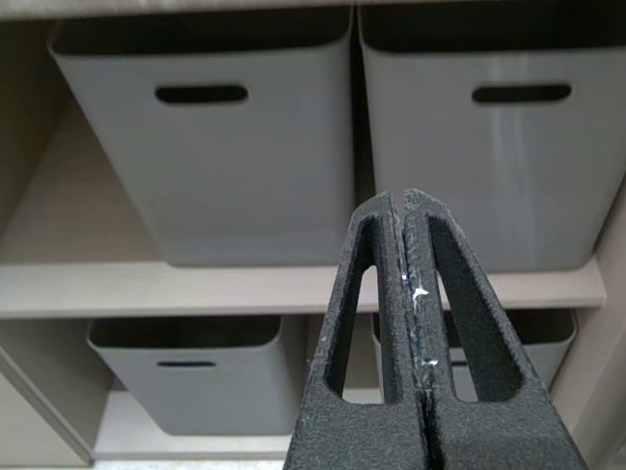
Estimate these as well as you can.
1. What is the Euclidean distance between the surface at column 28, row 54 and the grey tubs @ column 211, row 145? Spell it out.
Forty-six centimetres.
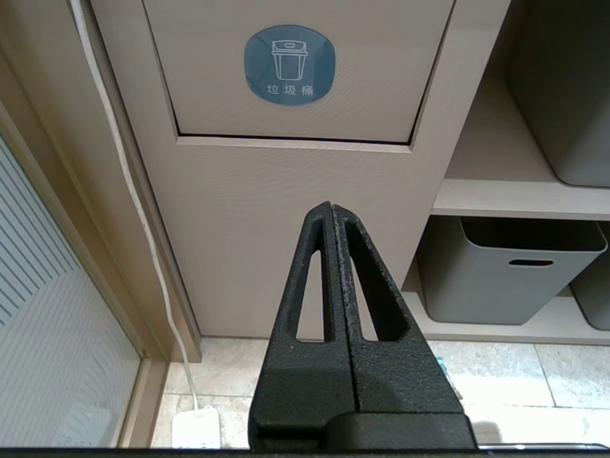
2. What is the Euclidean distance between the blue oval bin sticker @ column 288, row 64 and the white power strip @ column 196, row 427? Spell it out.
Sixty-nine centimetres.
